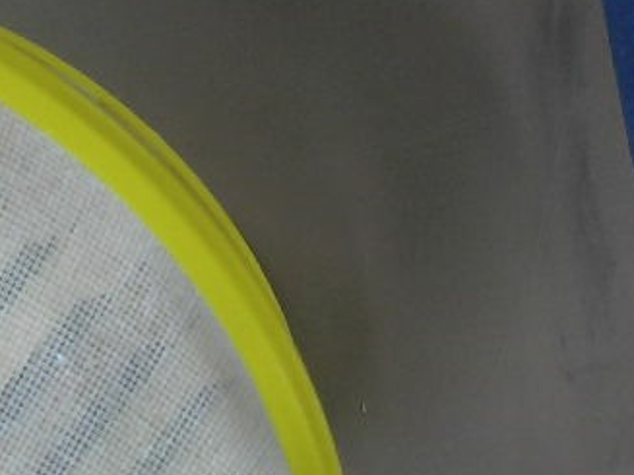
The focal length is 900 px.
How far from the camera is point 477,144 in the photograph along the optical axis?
0.273 meters

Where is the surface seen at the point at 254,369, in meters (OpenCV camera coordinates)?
(-0.009, 0.019, 0.129)

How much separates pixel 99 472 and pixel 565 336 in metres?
0.163

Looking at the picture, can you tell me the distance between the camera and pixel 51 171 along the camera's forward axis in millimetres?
150

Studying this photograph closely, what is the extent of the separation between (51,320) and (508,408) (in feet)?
0.540

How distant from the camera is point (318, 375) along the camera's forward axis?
27.6 cm

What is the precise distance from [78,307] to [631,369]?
0.186m

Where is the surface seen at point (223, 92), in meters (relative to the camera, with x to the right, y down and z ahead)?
(-0.028, -0.044, 0.269)

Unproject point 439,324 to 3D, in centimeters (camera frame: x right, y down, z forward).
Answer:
(3.7, 2.7, 27.6)

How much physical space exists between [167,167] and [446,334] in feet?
0.534

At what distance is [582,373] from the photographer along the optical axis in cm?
27.8

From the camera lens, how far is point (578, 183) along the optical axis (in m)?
0.274

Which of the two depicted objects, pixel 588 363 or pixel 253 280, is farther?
pixel 588 363

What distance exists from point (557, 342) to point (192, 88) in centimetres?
13.5

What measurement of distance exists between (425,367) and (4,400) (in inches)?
5.80

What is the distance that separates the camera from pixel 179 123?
26.9 cm

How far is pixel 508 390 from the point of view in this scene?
0.278 m

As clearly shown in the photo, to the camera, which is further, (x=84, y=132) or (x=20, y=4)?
(x=20, y=4)

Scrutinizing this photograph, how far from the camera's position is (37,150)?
5.87 inches

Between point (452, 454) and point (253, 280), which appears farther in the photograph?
point (452, 454)

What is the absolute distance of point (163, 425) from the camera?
0.527 ft
